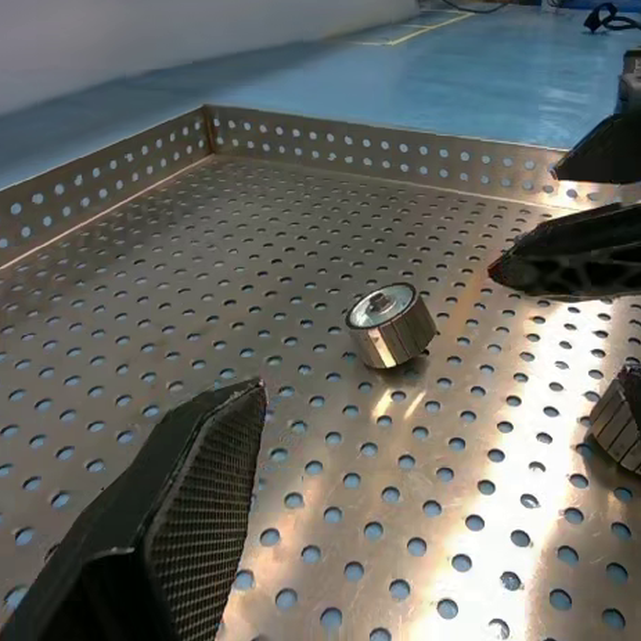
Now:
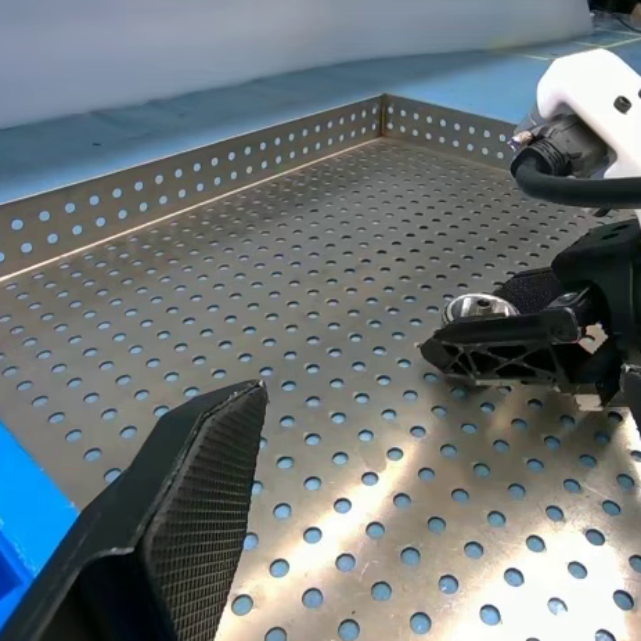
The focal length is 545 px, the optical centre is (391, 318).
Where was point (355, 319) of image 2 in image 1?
hidden
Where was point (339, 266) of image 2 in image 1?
[181, 331]
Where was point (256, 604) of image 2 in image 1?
out of view
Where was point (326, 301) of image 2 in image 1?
[168, 384]
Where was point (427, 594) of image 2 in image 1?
out of view
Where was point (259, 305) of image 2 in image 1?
[79, 409]
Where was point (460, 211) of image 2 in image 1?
[316, 232]
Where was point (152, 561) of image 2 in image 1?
on the gripper
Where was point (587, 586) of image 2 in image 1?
out of view
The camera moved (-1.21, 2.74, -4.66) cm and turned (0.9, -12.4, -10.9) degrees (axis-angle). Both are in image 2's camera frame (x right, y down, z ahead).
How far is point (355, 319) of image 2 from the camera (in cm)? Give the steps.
In image 1: hidden, so can't triangulate
Estimated depth ≈ 27.6 cm
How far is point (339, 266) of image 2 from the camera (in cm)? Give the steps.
In image 1: (181, 331)
Lens distortion: small
With the camera's turn undone = (181, 331) rotated by (-0.9, 12.4, 10.9) degrees = (308, 312)
Shift in y = 312 - 266 = 46 px
Pixels from centre = 312 - 318 = -6 px
Depth = (focal length · move down - pixels from centre · move ahead) / shift = (545 · 2.74 - (-6) · (-4.66)) / 46 = (1493.3 - 27.96) / 46 = 1465.34 / 46 = 31.9 cm
